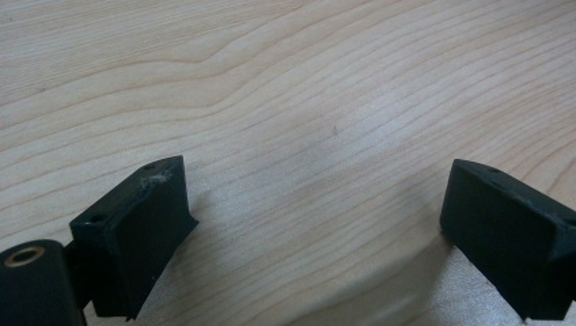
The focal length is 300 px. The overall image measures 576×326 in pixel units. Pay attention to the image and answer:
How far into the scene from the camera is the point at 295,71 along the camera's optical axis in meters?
0.129

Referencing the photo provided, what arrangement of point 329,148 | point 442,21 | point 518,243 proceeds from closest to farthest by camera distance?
point 518,243 < point 329,148 < point 442,21

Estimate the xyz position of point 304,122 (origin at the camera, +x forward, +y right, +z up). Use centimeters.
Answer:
(11.7, 0.7, 1.6)

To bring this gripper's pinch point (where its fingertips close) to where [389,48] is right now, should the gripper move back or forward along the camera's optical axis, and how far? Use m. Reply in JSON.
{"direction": "forward", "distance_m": 0.022}

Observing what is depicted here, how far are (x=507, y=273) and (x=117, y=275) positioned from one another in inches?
3.33

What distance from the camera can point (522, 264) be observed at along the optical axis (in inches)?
2.44

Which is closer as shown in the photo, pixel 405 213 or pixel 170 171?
pixel 170 171

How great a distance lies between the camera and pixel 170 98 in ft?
0.400

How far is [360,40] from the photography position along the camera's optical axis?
13.8cm

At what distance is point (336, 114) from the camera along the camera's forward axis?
0.390 feet

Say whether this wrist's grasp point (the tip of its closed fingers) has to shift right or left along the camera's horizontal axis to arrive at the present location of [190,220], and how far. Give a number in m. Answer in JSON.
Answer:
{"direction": "left", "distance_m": 0.042}

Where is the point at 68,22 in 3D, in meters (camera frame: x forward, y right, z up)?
(0.141, -0.106, 0.068)

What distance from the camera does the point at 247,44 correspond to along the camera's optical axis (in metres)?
0.136

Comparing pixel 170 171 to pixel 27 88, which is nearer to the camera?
pixel 170 171

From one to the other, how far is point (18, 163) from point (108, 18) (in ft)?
0.261

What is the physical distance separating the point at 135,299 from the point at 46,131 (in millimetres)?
90

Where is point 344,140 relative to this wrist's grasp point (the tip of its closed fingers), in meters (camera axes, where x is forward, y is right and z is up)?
(0.000, 0.012, 0.016)

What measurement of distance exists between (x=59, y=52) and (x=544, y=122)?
0.210 metres

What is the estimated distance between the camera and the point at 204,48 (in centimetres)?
13.4

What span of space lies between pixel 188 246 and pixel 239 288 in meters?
0.022

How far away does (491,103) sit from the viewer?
0.399 feet

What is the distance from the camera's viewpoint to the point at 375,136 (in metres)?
0.115

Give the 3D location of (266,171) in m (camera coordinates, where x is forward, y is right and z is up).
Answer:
(0.108, -0.008, -0.003)

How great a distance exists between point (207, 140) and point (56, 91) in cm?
7.0

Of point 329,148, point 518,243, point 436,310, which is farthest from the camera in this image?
point 329,148

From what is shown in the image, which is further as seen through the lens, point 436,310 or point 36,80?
point 36,80

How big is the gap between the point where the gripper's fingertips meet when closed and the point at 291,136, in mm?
20
